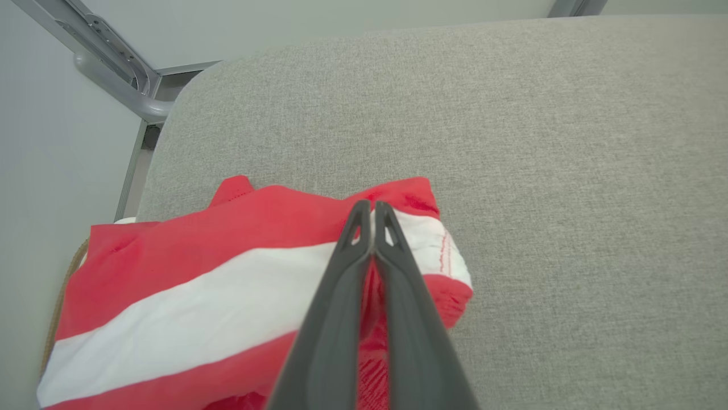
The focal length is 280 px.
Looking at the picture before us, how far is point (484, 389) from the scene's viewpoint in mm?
147

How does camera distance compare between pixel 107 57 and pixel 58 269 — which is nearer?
pixel 58 269

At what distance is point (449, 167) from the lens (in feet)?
0.644

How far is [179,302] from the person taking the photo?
152 millimetres

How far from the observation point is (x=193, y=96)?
0.906 feet

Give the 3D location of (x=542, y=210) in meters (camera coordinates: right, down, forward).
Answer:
(0.117, 0.011, 0.178)

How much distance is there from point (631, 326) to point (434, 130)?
0.558 ft

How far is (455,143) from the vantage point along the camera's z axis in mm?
203

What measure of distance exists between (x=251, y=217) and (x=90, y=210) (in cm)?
54.3

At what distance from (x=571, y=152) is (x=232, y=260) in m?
0.234

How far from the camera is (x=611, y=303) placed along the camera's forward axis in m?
0.154

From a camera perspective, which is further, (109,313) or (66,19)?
(66,19)

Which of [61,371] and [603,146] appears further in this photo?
[603,146]

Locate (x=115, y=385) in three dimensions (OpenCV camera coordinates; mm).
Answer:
(-133, 103, 140)

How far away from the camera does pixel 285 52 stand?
27.9 cm

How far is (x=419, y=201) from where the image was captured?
0.146 meters

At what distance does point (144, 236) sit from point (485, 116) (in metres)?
0.261
